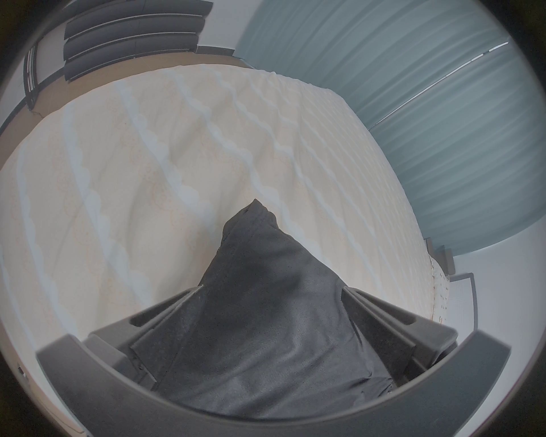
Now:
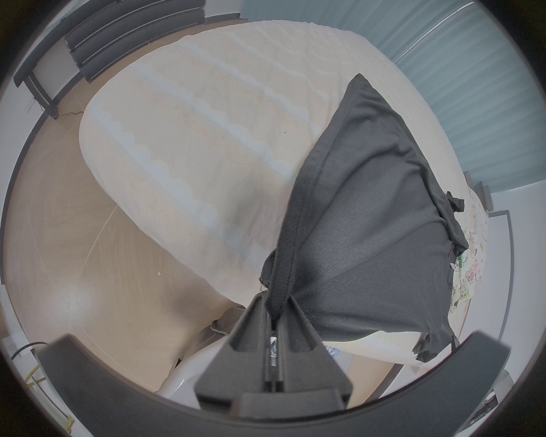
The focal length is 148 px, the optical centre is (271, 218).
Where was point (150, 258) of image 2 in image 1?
out of view
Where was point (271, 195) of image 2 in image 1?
moved
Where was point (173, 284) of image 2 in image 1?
out of view
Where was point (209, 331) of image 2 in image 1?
out of view
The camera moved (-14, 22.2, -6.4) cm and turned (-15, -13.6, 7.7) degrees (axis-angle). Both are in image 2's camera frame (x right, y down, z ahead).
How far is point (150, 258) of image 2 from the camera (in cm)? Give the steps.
In image 1: out of view, so can't triangulate
Estimated depth ≈ 44.6 cm
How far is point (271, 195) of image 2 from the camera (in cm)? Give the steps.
In image 1: it moved, so can't triangulate
Estimated depth ≈ 13.0 cm
